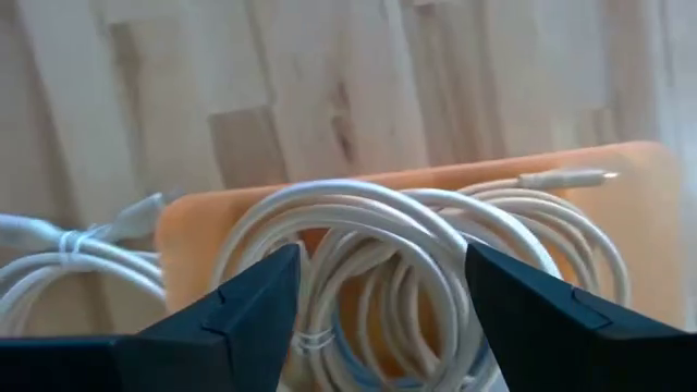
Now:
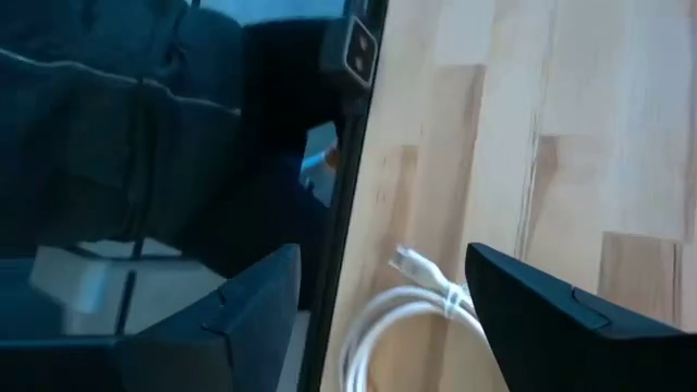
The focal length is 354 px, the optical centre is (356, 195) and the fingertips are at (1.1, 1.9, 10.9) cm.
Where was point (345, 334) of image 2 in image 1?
out of view
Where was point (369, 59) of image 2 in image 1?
out of view
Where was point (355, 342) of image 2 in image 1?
out of view
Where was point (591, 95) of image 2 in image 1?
out of view
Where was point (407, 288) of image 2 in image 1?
[20, 260]
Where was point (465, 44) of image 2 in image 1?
out of view
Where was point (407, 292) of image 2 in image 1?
[20, 265]
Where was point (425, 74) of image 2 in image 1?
out of view
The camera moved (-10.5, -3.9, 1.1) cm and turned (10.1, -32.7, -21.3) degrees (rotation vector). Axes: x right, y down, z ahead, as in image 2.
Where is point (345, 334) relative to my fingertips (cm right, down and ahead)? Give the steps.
Match in image 1: out of view, so can't triangulate
Depth by eye ≈ 29.5 cm
Right of the camera = (x − centre x) × depth ÷ focal length = (345 − 356) × 29.5 ÷ 354 = -0.9 cm
Down from the camera = (y − centre y) × depth ÷ focal length = (334 − 195) × 29.5 ÷ 354 = 11.6 cm
From the fingertips = (right, down, depth) − fingertips = (-0.9, 11.6, 29.5) − (1.1, 1.9, 10.9) = (-2.0, 9.7, 18.6) cm
Would the fingertips close on that exact spot? no
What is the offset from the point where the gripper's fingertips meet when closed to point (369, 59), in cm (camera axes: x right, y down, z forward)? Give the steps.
Match in image 1: out of view, so can't triangulate
Depth by eye ≈ 30.2 cm
Right of the camera = (x − centre x) × depth ÷ focal length = (369 − 356) × 30.2 ÷ 354 = 1.1 cm
Down from the camera = (y − centre y) × depth ÷ focal length = (59 − 195) × 30.2 ÷ 354 = -11.6 cm
From the fingertips = (right, down, depth) − fingertips = (1.1, -11.6, 30.2) − (1.1, 1.9, 10.9) = (0.0, -13.5, 19.3) cm
Would the fingertips close on that exact spot? no
